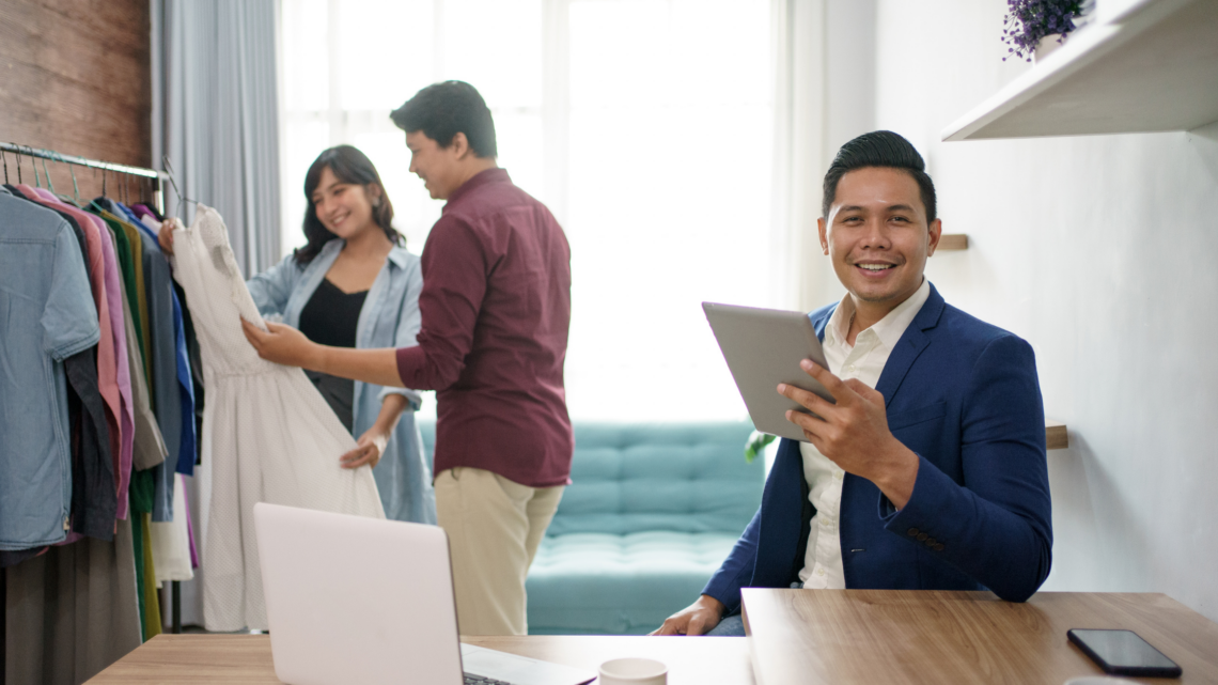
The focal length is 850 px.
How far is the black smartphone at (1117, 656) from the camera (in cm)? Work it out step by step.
Opposite edges: (1067, 632), (1181, 674)
Physical span across the line of sight ≈ 12.7 cm
Apparent span = √((1181 − 1067)² + (674 − 632)²) = 121 px
Distance from the camera = focal length × physical span ÷ apparent span = 850 × 12.7 ÷ 121 = 89.2 cm
